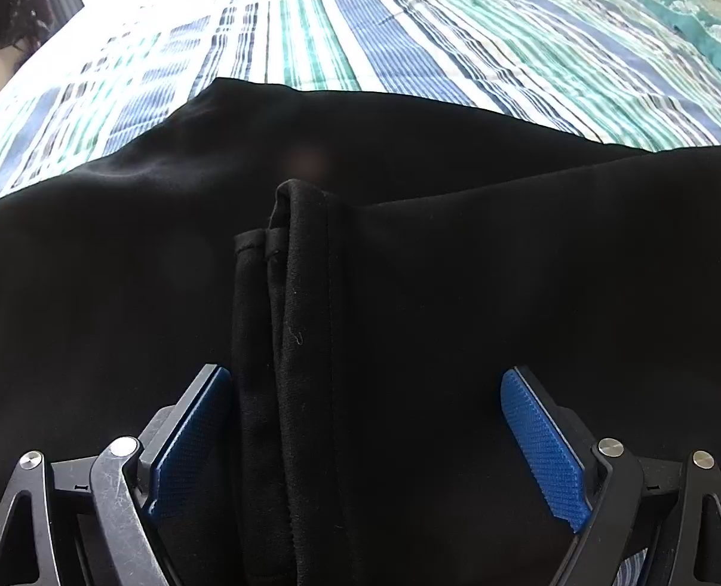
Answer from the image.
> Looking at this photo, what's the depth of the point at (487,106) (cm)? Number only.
20.3
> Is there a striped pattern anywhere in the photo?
Yes, the cloth in the background has stripes.
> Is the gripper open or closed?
It is open
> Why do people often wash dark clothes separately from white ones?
Dye from dark clothes can run and stain the white ones.
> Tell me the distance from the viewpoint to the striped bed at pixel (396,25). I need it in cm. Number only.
28.3
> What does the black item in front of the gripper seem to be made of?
Fabric
